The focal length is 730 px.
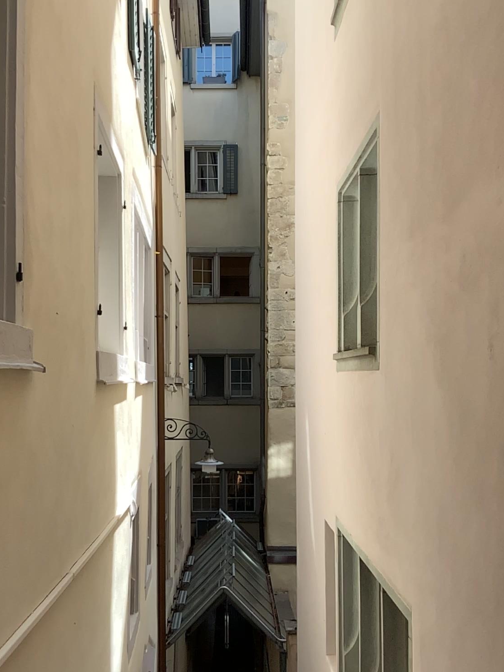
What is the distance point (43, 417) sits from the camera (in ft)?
9.34

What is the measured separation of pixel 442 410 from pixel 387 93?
71.7 inches

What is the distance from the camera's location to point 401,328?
3.65 m

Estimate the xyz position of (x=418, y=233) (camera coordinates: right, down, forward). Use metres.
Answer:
(0.75, -0.46, 3.30)

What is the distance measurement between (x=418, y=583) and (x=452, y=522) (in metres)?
0.61

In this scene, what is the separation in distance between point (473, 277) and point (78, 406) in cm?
186

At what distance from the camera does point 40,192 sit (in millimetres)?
2874

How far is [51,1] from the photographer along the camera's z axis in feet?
9.84

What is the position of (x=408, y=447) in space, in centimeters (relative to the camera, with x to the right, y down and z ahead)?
(75, 54, 347)

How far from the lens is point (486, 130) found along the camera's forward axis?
8.05ft

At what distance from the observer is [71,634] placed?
3.42 metres

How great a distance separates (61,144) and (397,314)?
1.81m

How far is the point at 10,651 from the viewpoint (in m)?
2.34

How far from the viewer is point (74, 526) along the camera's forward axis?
11.0 ft

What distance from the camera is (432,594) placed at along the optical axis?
304cm

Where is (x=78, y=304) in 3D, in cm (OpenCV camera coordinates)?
(-80, -14, 334)
